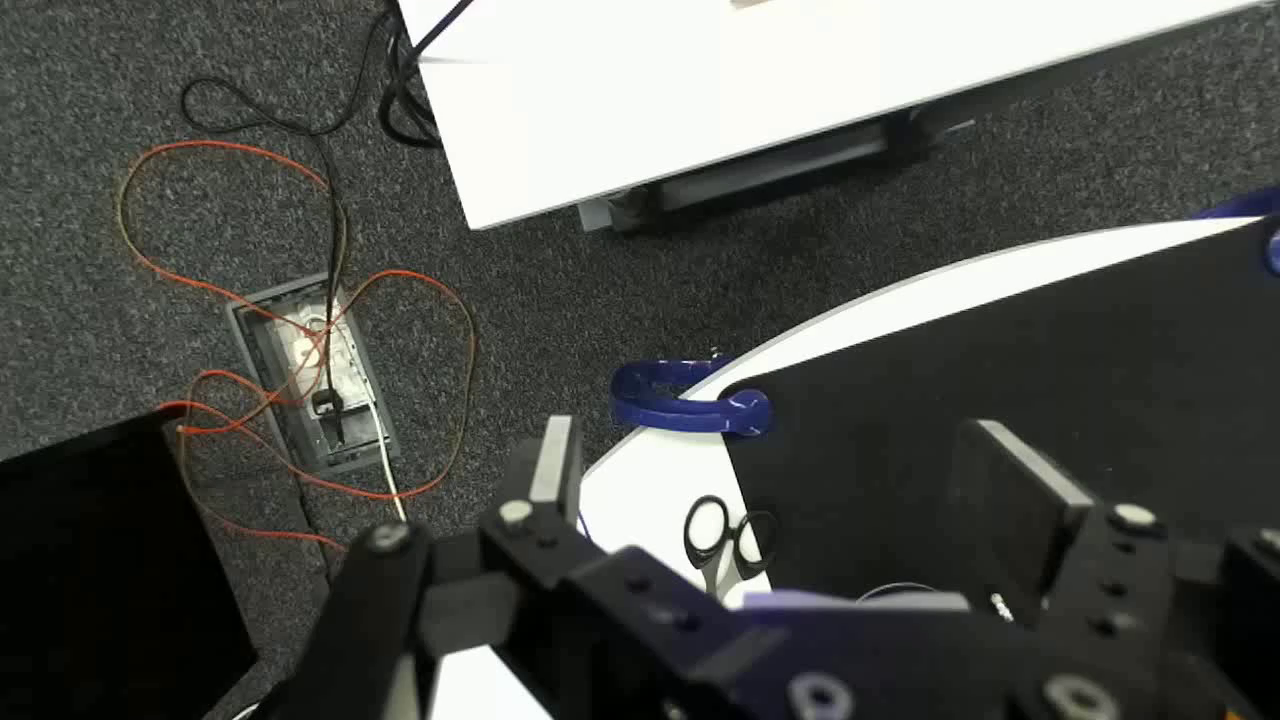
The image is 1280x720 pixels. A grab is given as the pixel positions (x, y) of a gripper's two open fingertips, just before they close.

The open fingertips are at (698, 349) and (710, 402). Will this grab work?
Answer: No

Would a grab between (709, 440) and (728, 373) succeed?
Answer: Yes

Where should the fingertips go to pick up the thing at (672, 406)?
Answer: [[691, 379], [693, 439]]

